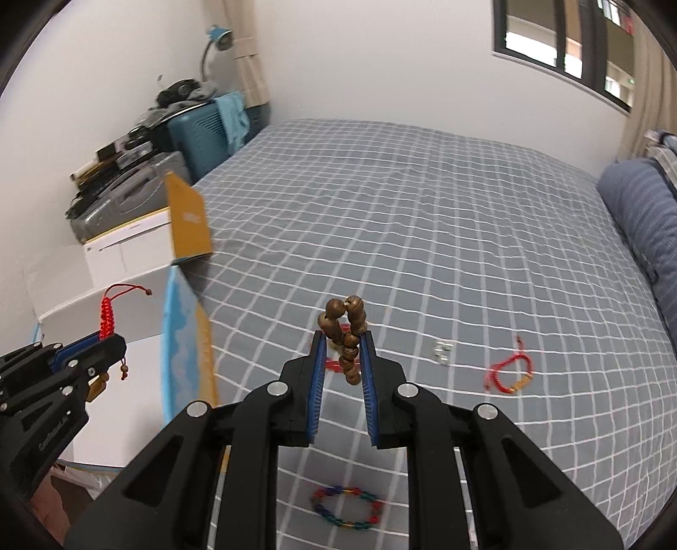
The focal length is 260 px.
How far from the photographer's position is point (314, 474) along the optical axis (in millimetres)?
212

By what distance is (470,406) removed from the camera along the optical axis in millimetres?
252

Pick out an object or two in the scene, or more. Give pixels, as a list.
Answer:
- brown bead bracelet (349,334)

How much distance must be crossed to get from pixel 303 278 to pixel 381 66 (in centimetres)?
91.1

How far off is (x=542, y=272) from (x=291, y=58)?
3.891 ft

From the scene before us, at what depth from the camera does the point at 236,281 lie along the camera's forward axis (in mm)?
416

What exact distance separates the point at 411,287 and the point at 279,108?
42.48 inches

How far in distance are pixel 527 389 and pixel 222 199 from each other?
78.9cm

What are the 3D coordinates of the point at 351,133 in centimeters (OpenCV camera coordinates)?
(2.4, -52.7, 86.8)

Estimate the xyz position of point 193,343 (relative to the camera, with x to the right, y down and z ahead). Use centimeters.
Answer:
(-17.7, 7.9, 25.9)

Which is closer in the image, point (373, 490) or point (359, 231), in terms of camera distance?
point (373, 490)

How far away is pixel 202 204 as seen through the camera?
0.43 meters

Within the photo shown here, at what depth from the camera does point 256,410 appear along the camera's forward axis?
0.208 feet

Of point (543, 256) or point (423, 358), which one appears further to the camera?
point (543, 256)

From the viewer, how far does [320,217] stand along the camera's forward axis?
0.56m

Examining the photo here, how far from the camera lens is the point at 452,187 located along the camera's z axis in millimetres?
652

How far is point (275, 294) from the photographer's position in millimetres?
393
